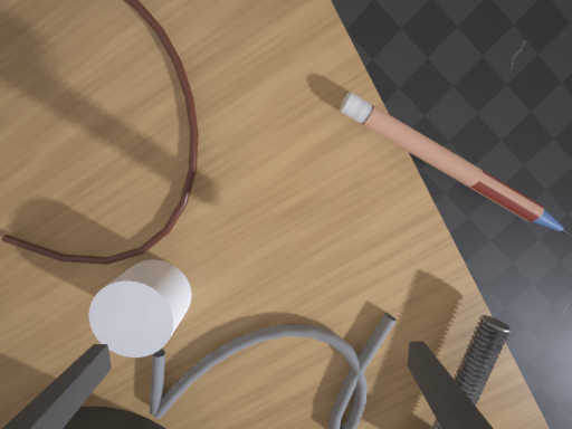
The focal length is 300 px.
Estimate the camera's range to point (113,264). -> Approx. 13.9 cm.
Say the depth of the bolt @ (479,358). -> Approx. 13.2 cm.
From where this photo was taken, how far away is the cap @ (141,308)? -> Approx. 11.8 cm.
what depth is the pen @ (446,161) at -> Approx. 12.2 cm.
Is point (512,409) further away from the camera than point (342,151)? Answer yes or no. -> Yes.
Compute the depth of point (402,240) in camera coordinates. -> Approx. 13.7 cm.
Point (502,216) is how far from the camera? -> Approx. 13.7 cm.
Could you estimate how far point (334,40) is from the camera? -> Approx. 12.0 cm.
